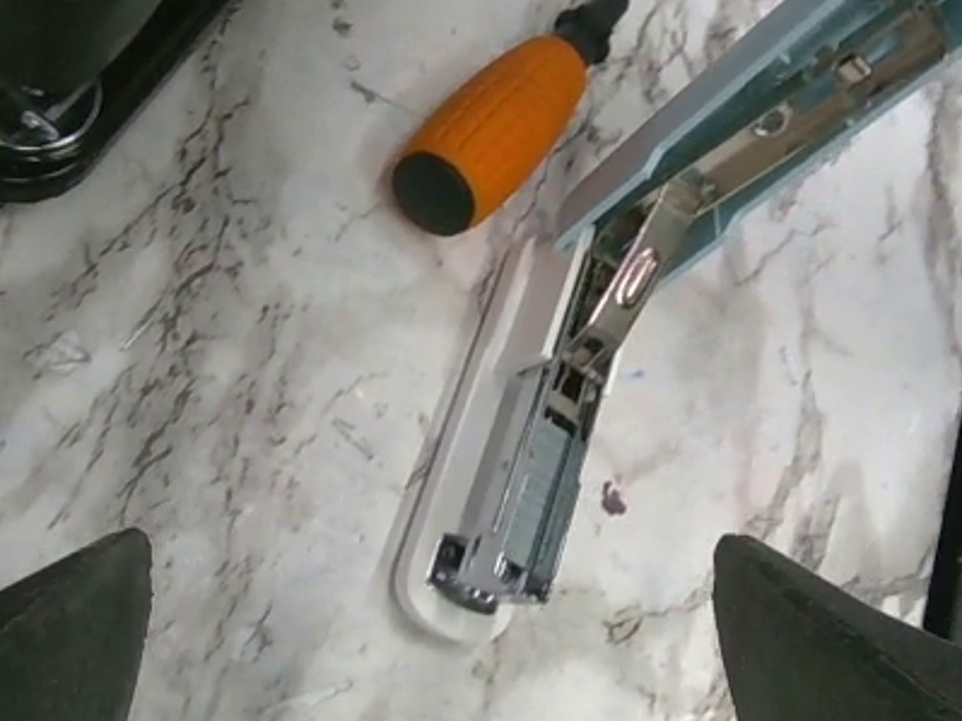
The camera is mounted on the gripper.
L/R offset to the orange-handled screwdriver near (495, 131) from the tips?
0.5 in to the right
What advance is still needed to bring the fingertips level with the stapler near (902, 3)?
3.8 in
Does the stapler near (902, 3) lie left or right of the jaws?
right
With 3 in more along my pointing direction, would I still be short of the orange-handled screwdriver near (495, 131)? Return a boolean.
true
